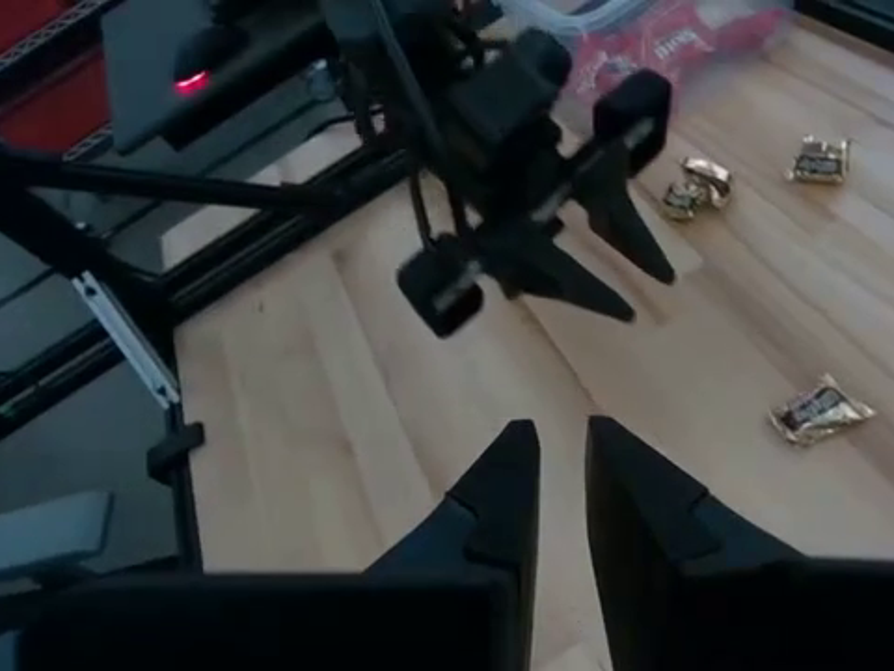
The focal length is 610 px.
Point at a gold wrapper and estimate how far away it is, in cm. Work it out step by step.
Position in the image: (826, 410)
Edges: (785, 437), (846, 397)
Size in pixels = √((846 − 785)² + (437 − 397)²) = 73 px
Real size ≈ 4.5 cm
Distance from the camera = focal length × real size / size in pixels = 610 × 4.5 / 73 = 37.6 cm
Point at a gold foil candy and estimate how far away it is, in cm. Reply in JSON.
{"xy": [820, 161], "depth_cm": 46.4}
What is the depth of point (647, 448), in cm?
9.1
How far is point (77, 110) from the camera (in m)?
2.29
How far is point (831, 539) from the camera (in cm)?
34.2
